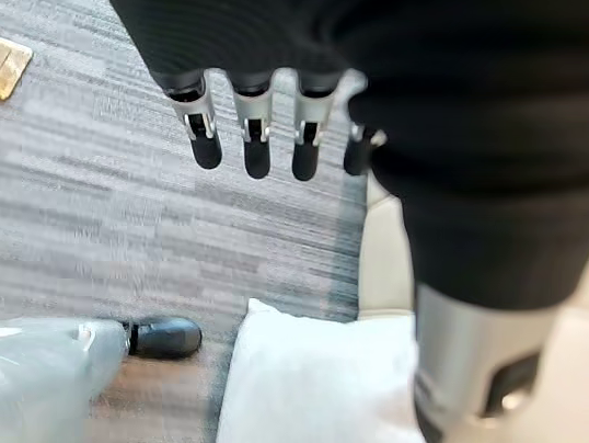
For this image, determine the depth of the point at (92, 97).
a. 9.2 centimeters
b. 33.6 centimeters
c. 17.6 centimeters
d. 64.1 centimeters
d
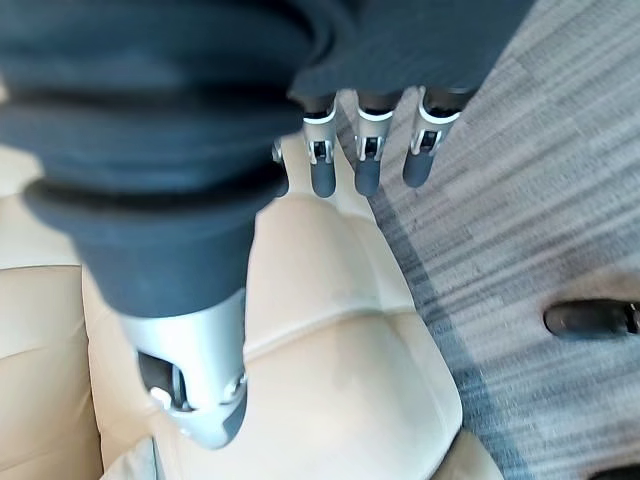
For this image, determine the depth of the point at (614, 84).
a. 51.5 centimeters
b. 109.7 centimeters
a
